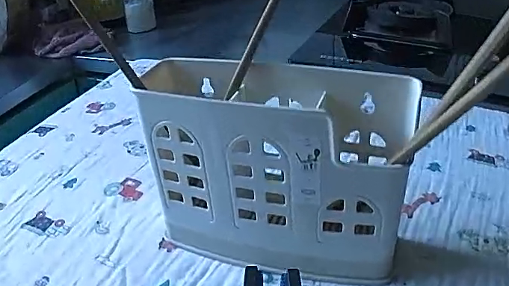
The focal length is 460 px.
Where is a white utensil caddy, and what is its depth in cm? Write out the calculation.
Position in the image: (276, 175)
Edges: (148, 151), (406, 182)
Size in pixels = √((406 - 148)² + (182 - 151)²) = 260 px
Real size ≈ 18.5 cm
Distance from the camera = focal length × real size / size in pixels = 460 × 18.5 / 260 = 32.7 cm
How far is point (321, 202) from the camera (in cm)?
30.6
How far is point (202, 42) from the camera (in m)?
0.84
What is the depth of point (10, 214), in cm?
42.7
